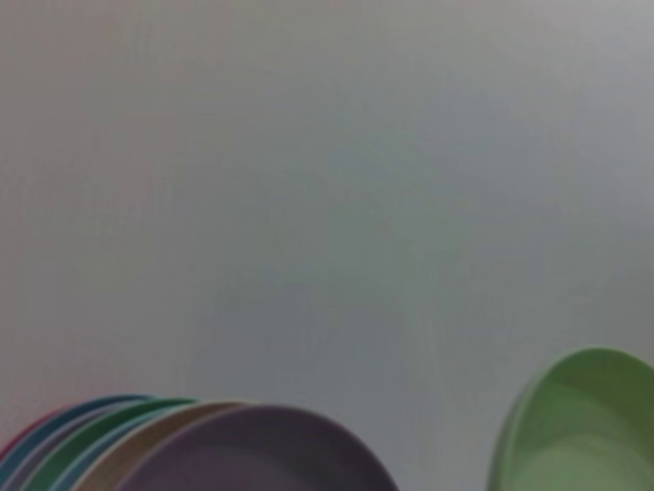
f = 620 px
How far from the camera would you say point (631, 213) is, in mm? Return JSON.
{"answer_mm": 668}
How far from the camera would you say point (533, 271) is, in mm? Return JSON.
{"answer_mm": 613}
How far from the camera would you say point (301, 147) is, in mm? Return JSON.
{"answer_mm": 570}
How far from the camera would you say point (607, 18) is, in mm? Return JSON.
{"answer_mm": 715}
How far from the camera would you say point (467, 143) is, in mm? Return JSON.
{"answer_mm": 626}
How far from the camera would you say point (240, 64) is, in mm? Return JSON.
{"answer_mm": 562}
